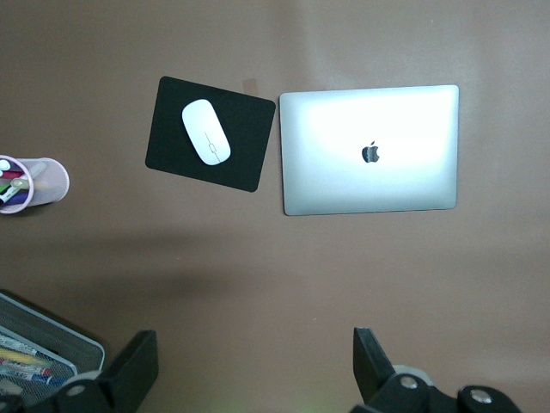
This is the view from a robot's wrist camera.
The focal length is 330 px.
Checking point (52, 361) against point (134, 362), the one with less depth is point (134, 362).
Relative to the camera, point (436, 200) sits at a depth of 58.5 cm.
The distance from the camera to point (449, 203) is 58.5 cm.
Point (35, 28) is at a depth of 57.1 cm.
